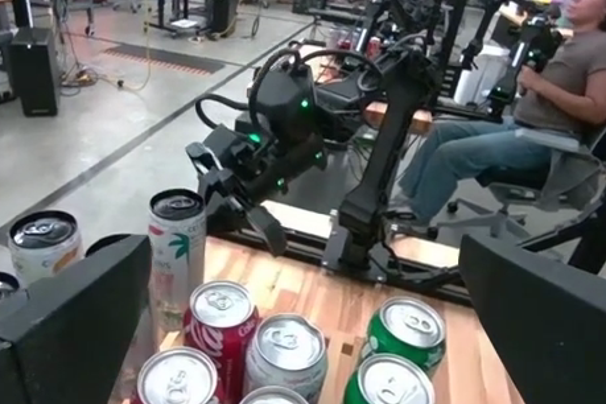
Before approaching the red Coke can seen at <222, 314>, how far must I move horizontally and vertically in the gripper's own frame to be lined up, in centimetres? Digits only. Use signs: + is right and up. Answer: -5.1, -16.8
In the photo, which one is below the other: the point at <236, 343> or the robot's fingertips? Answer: the point at <236, 343>
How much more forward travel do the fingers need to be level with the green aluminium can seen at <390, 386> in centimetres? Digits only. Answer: 14.2
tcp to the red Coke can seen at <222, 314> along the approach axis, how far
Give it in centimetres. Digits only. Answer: 19.5
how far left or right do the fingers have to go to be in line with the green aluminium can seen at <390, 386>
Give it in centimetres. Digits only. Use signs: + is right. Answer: 7.5
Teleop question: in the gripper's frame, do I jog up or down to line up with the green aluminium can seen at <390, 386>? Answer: down
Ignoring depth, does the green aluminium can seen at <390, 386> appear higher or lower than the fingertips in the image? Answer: lower
